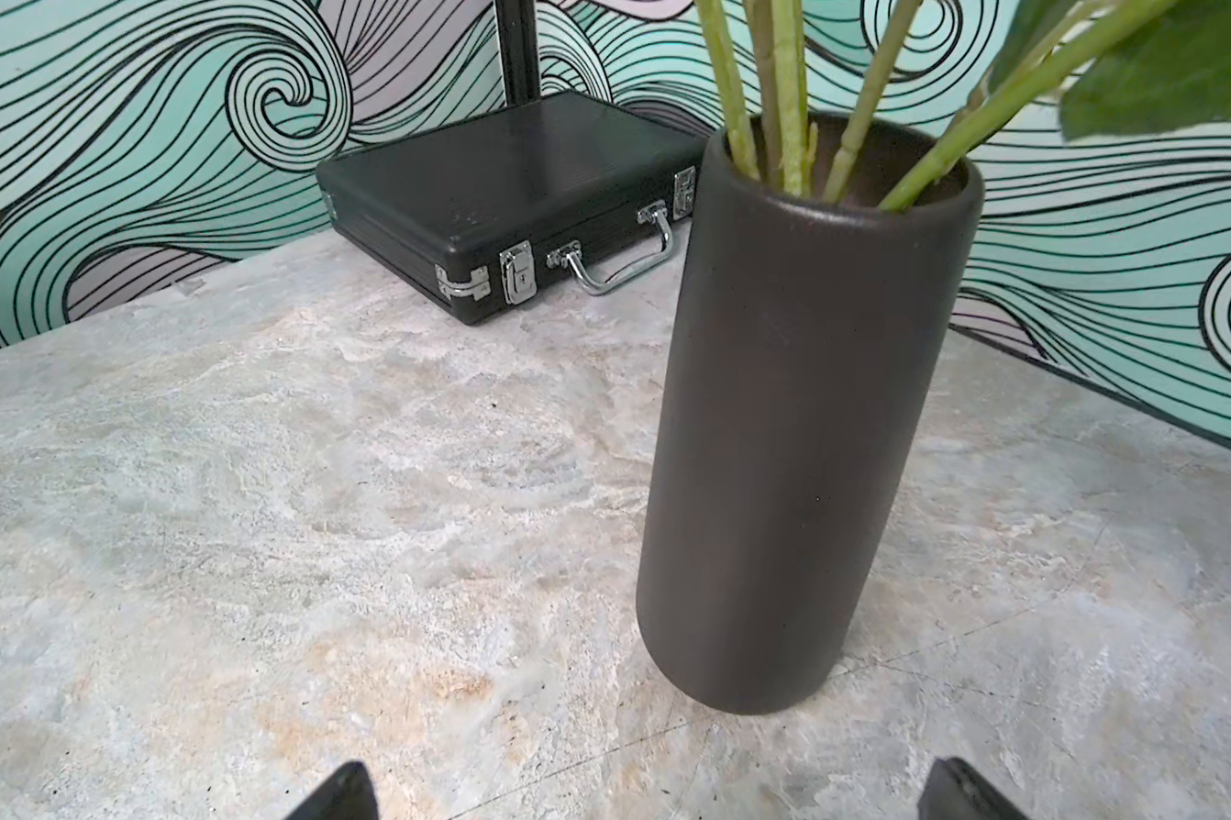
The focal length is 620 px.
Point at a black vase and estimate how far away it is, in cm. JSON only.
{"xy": [819, 292], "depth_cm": 15.3}
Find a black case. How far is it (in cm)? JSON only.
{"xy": [471, 204], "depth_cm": 48.7}
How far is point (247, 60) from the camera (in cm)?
54.2
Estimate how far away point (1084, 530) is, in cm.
36.8
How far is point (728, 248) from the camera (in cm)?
16.3
